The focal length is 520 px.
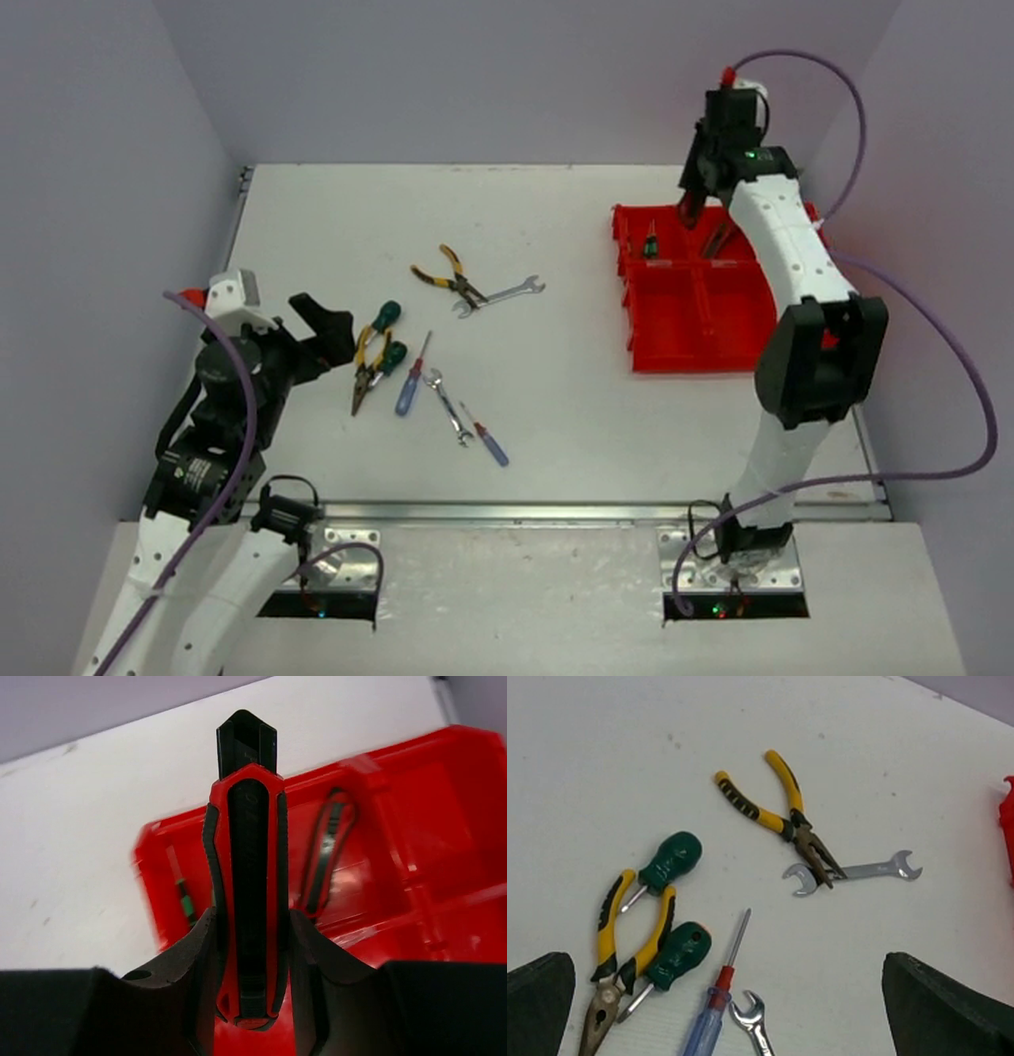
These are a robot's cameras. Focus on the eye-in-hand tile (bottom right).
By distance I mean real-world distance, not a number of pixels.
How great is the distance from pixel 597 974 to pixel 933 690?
60.1 centimetres

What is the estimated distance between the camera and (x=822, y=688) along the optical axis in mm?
636

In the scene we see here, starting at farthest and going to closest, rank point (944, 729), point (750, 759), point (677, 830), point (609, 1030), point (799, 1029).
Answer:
point (944, 729) → point (750, 759) → point (677, 830) → point (799, 1029) → point (609, 1030)

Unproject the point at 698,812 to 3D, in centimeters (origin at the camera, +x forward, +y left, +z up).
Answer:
(48.5, 5.7, 4.9)

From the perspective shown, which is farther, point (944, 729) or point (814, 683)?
point (944, 729)

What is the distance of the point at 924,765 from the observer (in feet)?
2.150

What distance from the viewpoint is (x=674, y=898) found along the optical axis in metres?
0.424

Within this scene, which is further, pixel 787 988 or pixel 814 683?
pixel 814 683

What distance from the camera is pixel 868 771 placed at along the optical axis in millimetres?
606

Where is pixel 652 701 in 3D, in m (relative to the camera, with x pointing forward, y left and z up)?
(0.519, 0.107, 0.161)

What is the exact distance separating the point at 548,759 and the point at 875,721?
0.393 meters

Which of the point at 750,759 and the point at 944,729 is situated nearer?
the point at 750,759

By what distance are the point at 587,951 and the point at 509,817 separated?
0.125 meters

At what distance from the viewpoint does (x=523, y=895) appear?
1.266 feet

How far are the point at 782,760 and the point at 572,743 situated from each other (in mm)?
206

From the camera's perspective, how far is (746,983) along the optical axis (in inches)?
16.93

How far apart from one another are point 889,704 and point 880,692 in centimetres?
2.0

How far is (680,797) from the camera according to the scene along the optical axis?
0.484 metres

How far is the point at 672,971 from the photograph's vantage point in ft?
1.267

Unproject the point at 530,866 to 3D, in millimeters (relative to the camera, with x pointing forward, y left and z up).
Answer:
(397, 180, -1)

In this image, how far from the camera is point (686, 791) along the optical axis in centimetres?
48.9

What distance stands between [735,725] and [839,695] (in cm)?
16.5

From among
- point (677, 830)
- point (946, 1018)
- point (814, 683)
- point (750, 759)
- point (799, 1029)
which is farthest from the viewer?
point (814, 683)
